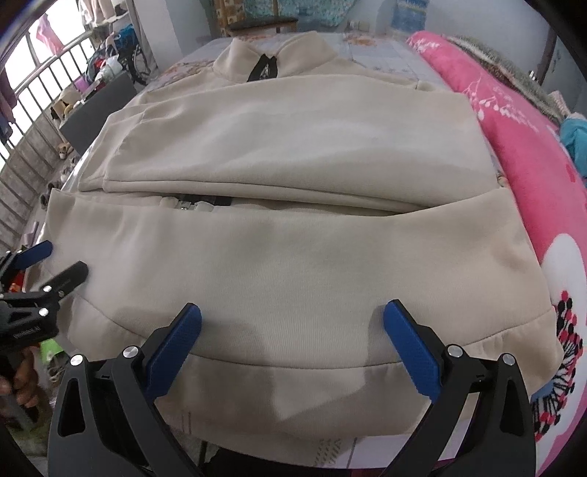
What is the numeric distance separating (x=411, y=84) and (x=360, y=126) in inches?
6.26

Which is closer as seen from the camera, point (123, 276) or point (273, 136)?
point (123, 276)

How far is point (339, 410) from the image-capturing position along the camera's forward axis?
92mm

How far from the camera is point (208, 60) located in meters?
0.339

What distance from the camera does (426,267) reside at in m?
0.118

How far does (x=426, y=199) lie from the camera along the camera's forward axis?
122 millimetres

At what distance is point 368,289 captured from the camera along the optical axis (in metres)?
0.118

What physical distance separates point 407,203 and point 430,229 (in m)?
0.023

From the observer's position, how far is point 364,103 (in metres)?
0.171

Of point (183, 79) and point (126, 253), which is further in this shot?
point (183, 79)

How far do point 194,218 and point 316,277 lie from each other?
84mm

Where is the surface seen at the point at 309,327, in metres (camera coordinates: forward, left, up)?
(0.113, -0.010, -0.045)

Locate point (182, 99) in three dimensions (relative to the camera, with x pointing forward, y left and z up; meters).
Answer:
(0.207, 0.129, 0.171)

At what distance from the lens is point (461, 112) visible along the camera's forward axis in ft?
0.539

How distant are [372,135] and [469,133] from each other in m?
0.112

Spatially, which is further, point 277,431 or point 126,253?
point 126,253

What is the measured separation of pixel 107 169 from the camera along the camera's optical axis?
16.3 cm
